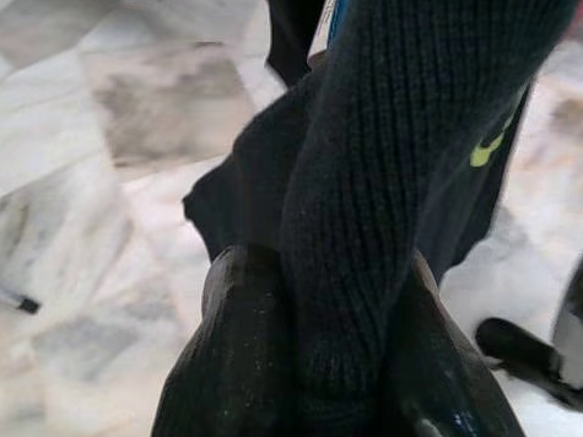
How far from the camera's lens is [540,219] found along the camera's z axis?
877 millimetres

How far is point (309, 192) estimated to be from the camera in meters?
0.062

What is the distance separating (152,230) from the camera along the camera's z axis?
0.938 metres

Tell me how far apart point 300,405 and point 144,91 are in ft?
3.614

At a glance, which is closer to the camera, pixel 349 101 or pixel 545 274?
pixel 349 101

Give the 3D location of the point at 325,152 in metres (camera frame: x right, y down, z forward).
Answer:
(0.004, -0.008, 0.061)

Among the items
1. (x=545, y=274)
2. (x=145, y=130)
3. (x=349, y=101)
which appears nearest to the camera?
(x=349, y=101)

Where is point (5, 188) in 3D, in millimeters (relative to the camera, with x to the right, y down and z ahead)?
(-599, -63, 1012)

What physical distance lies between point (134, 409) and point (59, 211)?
424 millimetres

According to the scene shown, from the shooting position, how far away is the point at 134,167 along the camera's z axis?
998 millimetres

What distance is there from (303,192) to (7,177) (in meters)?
1.135

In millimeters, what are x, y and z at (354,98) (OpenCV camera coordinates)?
(8, -14, 60)

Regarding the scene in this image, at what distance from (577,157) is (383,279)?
1.009m

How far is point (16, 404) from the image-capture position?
834mm

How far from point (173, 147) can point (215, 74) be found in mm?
196

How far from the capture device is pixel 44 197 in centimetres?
99.4

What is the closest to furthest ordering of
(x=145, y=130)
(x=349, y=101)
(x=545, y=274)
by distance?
1. (x=349, y=101)
2. (x=545, y=274)
3. (x=145, y=130)

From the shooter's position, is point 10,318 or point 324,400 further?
point 10,318

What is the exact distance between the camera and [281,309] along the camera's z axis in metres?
0.065

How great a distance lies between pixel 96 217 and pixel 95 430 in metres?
0.394

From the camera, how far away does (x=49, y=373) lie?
2.787 feet

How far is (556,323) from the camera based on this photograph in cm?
54.2

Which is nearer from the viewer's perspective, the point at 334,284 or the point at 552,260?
the point at 334,284
